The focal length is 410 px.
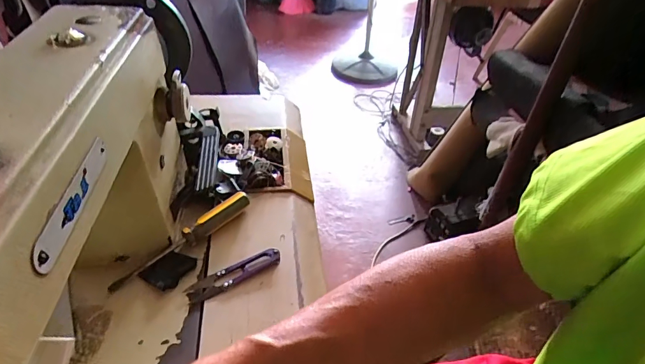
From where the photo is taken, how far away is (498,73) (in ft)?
3.748

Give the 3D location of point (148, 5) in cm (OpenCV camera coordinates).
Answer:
(-19.6, -19.9, 45.8)

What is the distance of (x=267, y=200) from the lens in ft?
1.681

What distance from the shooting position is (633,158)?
245 mm

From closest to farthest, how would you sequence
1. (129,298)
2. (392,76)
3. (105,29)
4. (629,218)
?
(629,218) → (105,29) → (129,298) → (392,76)

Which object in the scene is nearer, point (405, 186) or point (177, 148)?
point (177, 148)

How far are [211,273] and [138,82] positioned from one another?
198 millimetres

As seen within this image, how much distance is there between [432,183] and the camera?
5.285 feet

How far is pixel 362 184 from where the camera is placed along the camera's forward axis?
70.35 inches

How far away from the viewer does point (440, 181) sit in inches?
62.41

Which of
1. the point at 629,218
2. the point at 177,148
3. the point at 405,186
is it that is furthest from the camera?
the point at 405,186

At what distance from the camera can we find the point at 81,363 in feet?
1.126

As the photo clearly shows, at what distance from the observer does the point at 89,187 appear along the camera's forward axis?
10.15 inches

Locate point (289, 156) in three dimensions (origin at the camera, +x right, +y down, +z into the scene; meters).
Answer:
(-0.048, -0.036, 0.578)

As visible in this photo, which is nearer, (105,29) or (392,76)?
(105,29)

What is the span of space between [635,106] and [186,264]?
104.3 centimetres

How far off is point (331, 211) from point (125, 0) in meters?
1.250

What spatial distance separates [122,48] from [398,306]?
0.305m

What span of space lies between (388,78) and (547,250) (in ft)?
8.231

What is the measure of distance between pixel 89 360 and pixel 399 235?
4.293ft

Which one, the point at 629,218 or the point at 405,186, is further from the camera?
the point at 405,186

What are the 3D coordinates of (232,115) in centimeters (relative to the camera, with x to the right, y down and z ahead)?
(-14.1, -10.5, 63.7)

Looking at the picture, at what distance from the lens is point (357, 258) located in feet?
4.627
